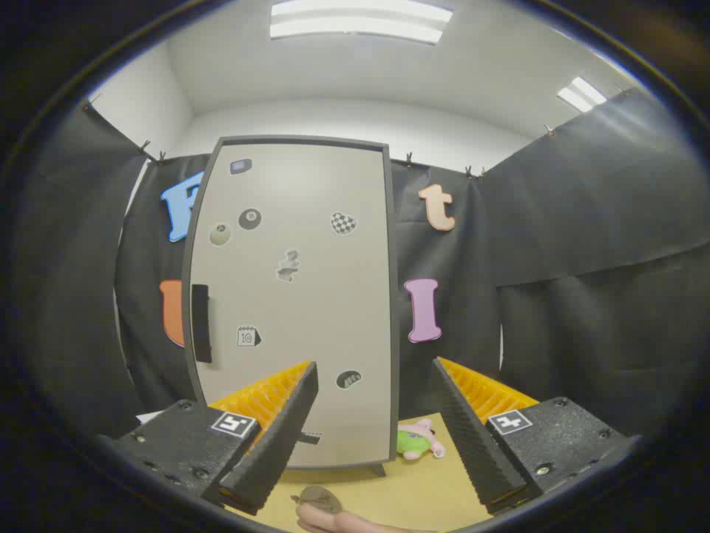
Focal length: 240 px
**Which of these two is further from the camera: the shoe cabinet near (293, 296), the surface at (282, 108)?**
The surface at (282, 108)

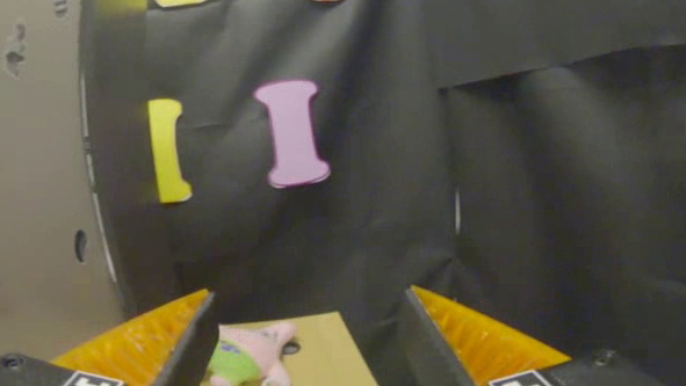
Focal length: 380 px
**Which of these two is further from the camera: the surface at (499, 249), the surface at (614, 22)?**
The surface at (499, 249)

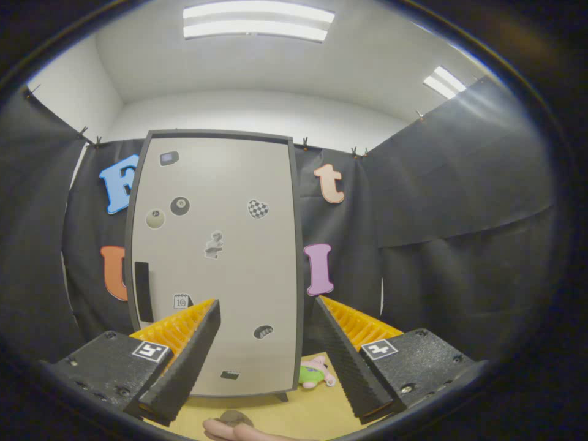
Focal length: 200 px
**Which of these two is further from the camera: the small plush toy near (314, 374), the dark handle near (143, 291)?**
The small plush toy

